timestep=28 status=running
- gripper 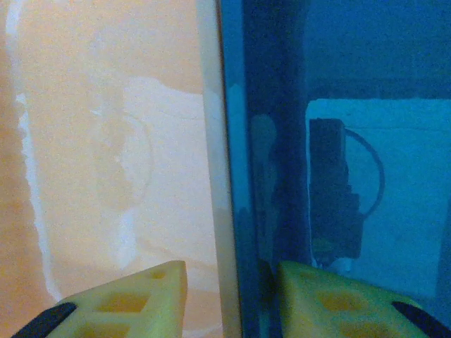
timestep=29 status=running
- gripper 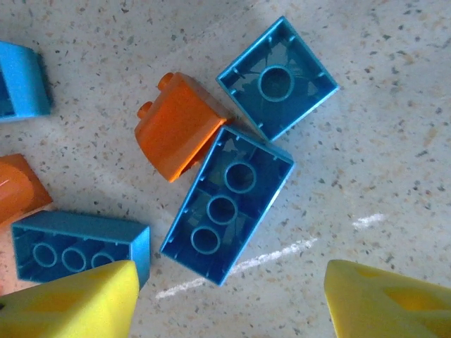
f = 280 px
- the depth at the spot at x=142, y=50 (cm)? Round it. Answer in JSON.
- {"value_cm": 13}
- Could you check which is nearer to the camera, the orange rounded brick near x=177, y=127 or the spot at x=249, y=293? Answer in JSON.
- {"value": "orange rounded brick near x=177, y=127"}
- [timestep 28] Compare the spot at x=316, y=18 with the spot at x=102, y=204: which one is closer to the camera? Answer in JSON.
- {"value": "spot at x=316, y=18"}
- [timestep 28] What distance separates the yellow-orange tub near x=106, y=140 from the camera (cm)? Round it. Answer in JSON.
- {"value_cm": 15}
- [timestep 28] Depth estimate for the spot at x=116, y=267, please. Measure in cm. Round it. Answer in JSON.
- {"value_cm": 16}
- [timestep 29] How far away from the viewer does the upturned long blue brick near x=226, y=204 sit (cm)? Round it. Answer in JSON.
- {"value_cm": 12}
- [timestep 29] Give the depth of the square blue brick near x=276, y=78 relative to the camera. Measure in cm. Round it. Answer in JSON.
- {"value_cm": 10}
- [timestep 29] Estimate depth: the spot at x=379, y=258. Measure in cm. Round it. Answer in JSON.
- {"value_cm": 13}
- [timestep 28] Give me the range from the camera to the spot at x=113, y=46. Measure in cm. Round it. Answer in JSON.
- {"value_cm": 15}
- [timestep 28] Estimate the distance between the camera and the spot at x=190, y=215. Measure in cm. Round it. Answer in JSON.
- {"value_cm": 15}
